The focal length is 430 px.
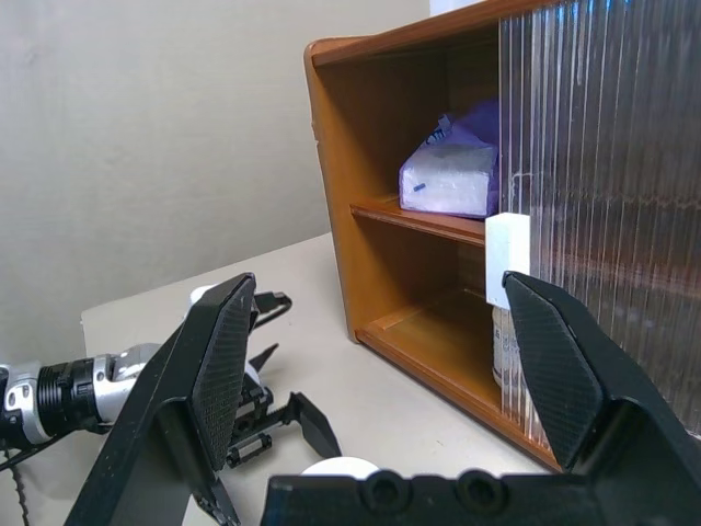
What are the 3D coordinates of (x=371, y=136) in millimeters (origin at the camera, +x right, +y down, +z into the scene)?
(25, -116, 400)

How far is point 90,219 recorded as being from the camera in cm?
85.9

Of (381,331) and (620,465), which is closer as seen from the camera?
(620,465)

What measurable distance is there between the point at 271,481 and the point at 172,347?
0.029 meters

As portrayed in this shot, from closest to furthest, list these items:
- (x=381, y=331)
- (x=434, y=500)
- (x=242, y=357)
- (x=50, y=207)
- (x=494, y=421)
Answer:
(x=434, y=500) → (x=242, y=357) → (x=494, y=421) → (x=381, y=331) → (x=50, y=207)

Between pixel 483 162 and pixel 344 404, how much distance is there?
232mm

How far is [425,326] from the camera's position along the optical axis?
441mm

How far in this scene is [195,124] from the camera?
925 millimetres

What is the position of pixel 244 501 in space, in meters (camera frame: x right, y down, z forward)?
(-0.071, 0.170, 0.304)

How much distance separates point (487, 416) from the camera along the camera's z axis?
12.46 inches

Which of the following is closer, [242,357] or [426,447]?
[242,357]

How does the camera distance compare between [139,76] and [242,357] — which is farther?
[139,76]

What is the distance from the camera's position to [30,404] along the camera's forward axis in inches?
11.30

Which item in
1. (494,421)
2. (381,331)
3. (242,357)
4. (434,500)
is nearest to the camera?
(434,500)

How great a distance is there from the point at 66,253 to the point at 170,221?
209 mm

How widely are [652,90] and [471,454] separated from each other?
0.829 feet

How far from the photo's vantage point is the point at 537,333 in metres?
0.090

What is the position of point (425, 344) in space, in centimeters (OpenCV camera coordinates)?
(7.6, 7.8, 40.7)

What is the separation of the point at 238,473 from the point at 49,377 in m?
0.153

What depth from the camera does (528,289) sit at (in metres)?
0.095

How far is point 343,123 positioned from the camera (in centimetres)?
38.2

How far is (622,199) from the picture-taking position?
0.200m

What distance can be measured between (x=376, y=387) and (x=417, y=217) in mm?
162
